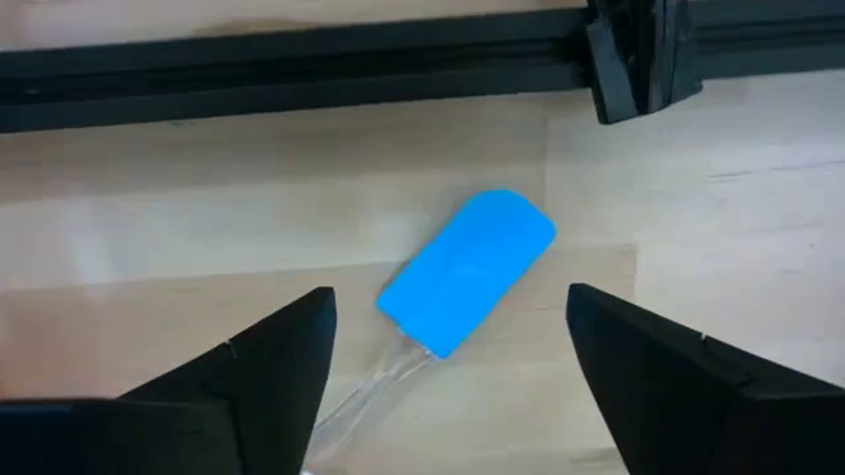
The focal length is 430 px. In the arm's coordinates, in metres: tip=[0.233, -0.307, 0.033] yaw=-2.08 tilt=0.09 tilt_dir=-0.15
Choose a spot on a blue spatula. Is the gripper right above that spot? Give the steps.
Blue spatula: at (465, 275)
Where the gripper would land: (455, 258)
Gap right in the picture ≈ 0.003 m
Gap up in the picture ≈ -0.006 m
Picture right, in the arm's axes = (cos(yaw), sin(yaw)) = (cos(-2.08), sin(-2.08)) = (-0.487, -0.873)
Picture up, in the arm's axes = (-sin(yaw), cos(yaw)) = (0.873, -0.487)
Move = gap right × picture right + gap up × picture up = 0.003 × (-0.487, -0.873) + (-0.006) × (0.873, -0.487) = (-0.007, 0.000) m
Target = tip + move = (0.233, -0.307) + (-0.007, 0.000) = (0.226, -0.307) m
Length of the move = √((-0.007)² + 0.000²) = 0.007 m
Lined up (within 0.02 m)? 0.007 < 0.02, so yes
